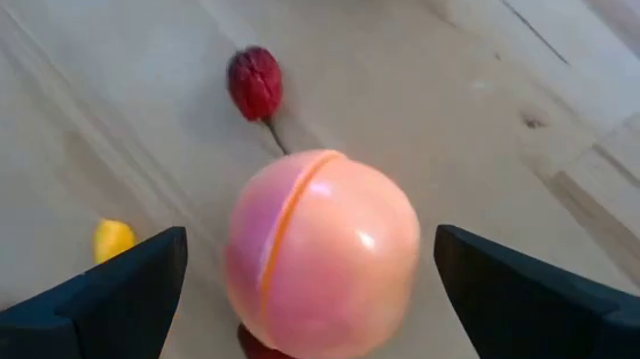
**Would moving the gripper 4 centimetres in its pointing direction leave it still before the red cherry @ (254, 69)? (Y/N)**
N

**Measure the sideways offset of the red cherry @ (254, 69) from the jaws. Answer in a sentence.**
For the fingers to line up with the red cherry @ (254, 69), the hand should shift 1.8 centimetres left.

**Check whether the stem @ (268, 124) lies right of the TCP. (Y/N)**
N

**The stem @ (268, 124): does the gripper go up or down in its camera picture to point straight at it? Answer in a sentence.**
Pointing the TCP at the stem @ (268, 124) means moving it in the image up.

**How far is the stem @ (268, 124) beyond where the jaws currently end, along the gripper axis? Answer in a sentence.**
Ignoring sideways offset, the stem @ (268, 124) is ahead of the fingertips along the tool axis by 2.5 centimetres.

**How far must the fingertips go to be at the round pink-orange toy fruit? Answer in a sentence.**
From the end effector fingertips to the round pink-orange toy fruit it is 2.9 centimetres.

